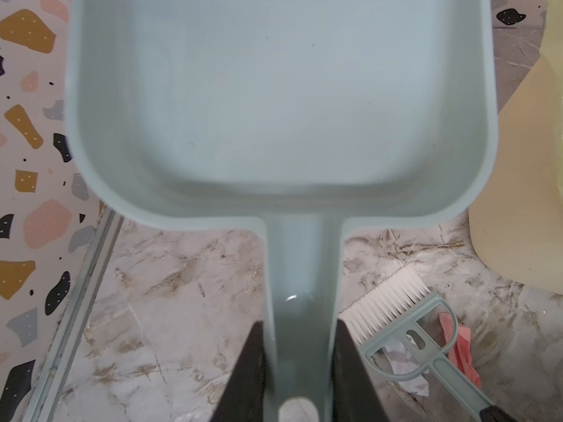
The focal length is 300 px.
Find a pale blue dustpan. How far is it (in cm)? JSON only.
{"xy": [279, 64], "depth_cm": 10.7}
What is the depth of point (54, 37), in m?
0.365
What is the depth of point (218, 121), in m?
0.103
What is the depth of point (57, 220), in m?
0.384
